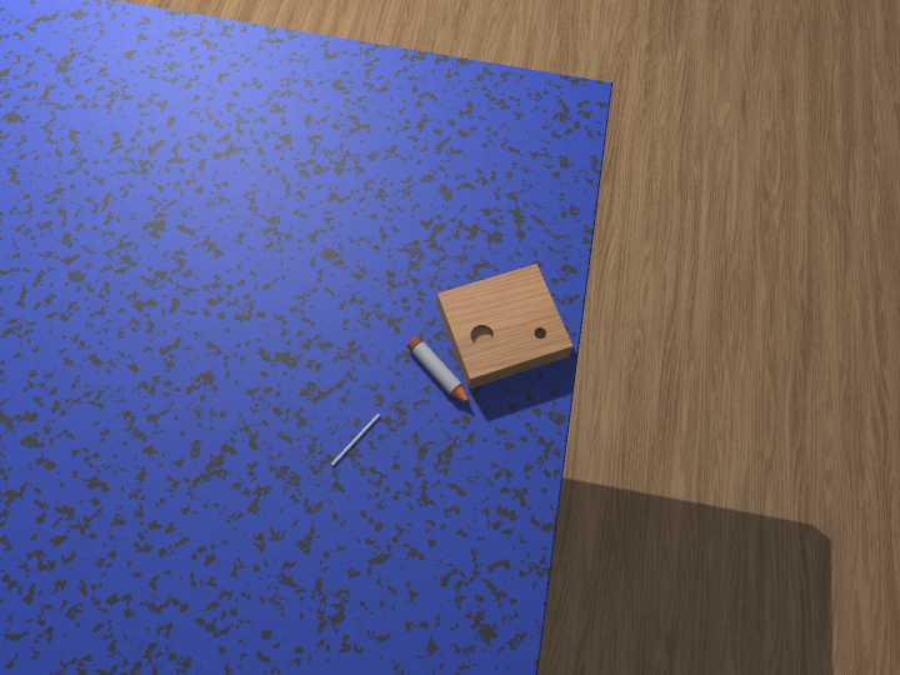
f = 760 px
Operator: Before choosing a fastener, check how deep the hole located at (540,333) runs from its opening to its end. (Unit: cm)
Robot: 1.3
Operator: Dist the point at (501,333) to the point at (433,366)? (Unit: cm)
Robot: 8.4
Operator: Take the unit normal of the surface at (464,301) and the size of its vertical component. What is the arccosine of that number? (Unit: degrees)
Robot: 0
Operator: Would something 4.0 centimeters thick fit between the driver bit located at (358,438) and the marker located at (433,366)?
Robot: yes
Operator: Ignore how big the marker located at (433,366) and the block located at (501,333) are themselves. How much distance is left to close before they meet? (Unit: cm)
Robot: 0.6
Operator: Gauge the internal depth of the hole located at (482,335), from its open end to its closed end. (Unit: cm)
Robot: 0.8
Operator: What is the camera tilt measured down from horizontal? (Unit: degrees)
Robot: 67
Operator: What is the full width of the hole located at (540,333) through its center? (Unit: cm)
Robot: 1.4
